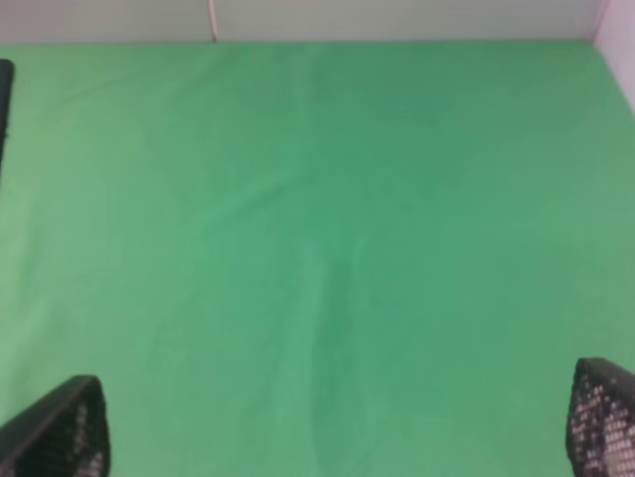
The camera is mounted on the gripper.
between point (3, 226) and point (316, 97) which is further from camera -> point (316, 97)
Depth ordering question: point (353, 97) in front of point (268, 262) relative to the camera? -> No
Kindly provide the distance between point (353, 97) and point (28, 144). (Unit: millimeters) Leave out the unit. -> 305
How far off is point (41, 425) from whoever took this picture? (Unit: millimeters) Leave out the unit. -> 88
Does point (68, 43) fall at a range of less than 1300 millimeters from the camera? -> Yes
